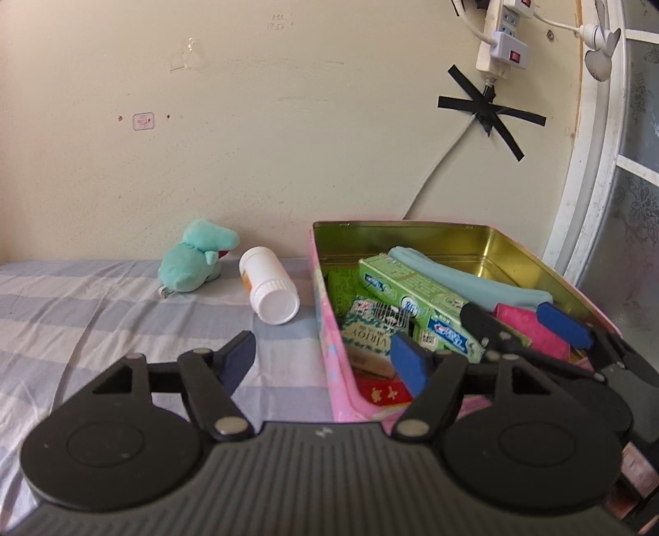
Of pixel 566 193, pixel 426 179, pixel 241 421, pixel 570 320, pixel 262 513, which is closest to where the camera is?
pixel 262 513

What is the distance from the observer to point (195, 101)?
0.34m

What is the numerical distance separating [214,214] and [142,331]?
202 mm

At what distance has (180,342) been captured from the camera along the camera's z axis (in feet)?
0.94

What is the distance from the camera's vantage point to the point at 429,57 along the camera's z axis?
34.2cm

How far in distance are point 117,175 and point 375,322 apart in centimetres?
40.8

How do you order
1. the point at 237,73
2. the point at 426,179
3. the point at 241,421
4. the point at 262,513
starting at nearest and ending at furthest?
the point at 262,513
the point at 241,421
the point at 237,73
the point at 426,179

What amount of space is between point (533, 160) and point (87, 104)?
739 millimetres

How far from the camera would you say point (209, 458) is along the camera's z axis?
5.1 cm

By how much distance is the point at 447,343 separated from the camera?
258 millimetres

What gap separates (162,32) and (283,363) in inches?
17.17

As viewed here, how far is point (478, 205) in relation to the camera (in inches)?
18.63

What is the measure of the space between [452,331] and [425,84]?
0.34 meters

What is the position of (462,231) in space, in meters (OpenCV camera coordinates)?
(0.225, -0.053, 0.451)

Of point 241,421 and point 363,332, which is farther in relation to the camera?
point 363,332

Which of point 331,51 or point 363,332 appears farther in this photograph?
point 331,51

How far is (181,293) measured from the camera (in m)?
0.36

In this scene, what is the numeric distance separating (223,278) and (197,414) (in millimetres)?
354

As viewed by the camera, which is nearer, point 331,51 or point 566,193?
point 331,51

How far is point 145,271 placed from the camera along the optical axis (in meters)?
0.41

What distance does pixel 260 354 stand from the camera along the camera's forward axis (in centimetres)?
28.4

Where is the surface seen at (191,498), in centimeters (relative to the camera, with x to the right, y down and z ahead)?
(-2.3, 4.1, 3.9)

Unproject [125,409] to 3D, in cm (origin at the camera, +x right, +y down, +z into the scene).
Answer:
(-4.8, 3.6, 5.9)
